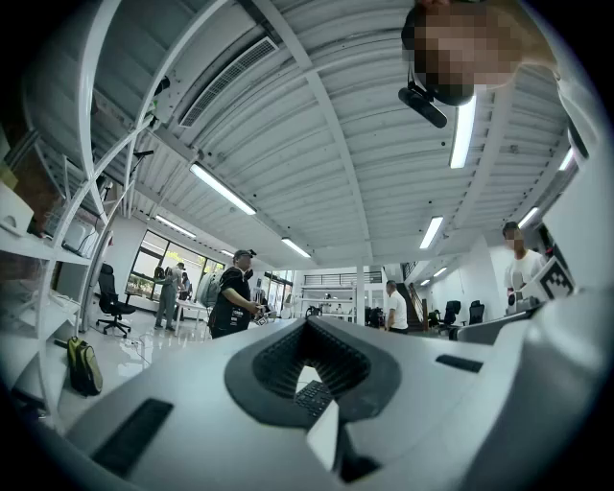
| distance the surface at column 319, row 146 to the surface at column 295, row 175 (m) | 0.60 |
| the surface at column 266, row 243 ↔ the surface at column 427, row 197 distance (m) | 4.14 |
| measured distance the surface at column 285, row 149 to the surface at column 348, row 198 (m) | 1.34 |
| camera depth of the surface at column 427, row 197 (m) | 2.09 |
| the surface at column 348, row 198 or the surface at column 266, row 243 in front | surface at column 348, row 198 |
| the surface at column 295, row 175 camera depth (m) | 2.08 |
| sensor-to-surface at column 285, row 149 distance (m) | 1.68 |
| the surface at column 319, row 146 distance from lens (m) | 1.62 |
